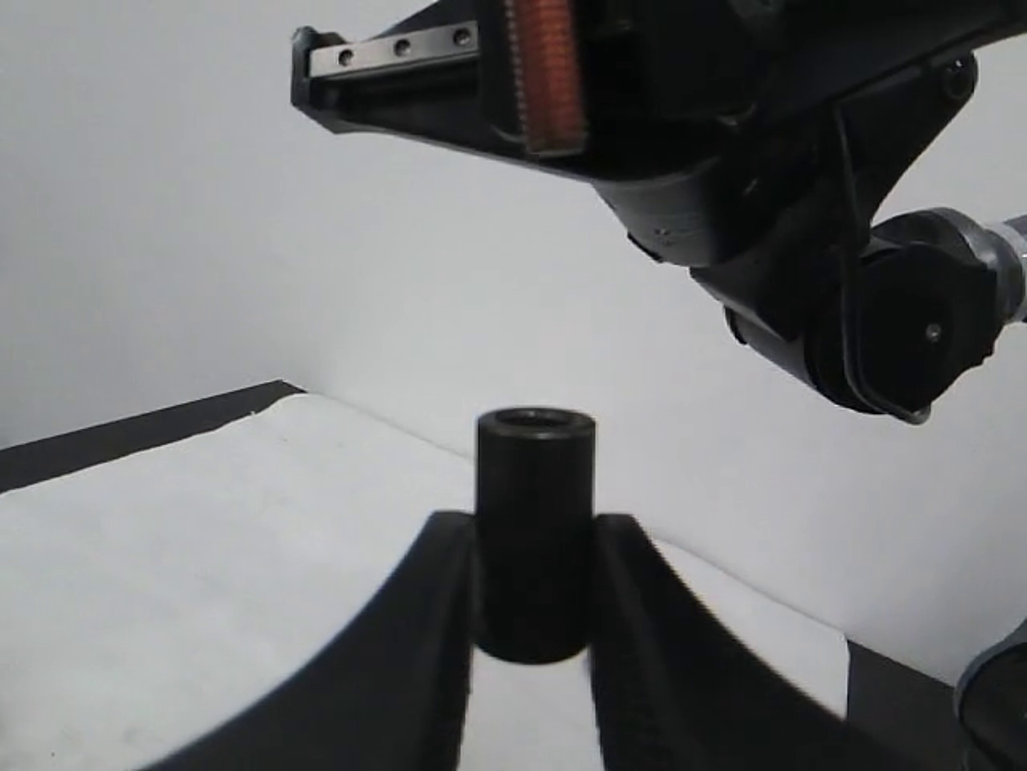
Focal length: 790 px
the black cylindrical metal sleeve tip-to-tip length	35 mm.
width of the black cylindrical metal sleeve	16 mm.
